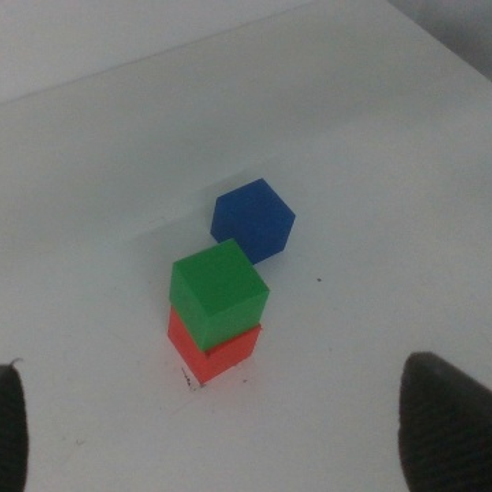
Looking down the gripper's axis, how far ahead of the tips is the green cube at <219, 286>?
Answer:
About 0.276 m.
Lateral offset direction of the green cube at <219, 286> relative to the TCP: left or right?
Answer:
Right.
